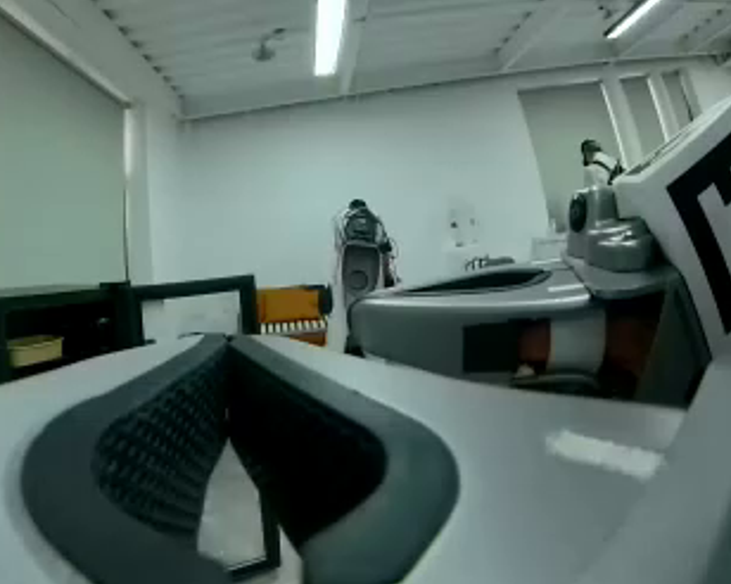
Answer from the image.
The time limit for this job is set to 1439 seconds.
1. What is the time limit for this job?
The time limit for this job is 1439 seconds.
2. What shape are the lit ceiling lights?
Long, thin rectangles
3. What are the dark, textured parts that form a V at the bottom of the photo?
They appear to be the padded inner surfaces of a gripper's fingers.
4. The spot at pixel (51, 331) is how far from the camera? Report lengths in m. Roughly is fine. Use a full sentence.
The distance from the camera to the spot at pixel (51, 331) is 0.8 m.
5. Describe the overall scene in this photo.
This is a wide-angle view of a white-walled indoor room containing robotic equipment. A gripper with dark textured pads fills the foreground, and a large grey and white mechanical arm is on the right. Behind them are a dark shelf, something orange, and another machine standing near the back wall.
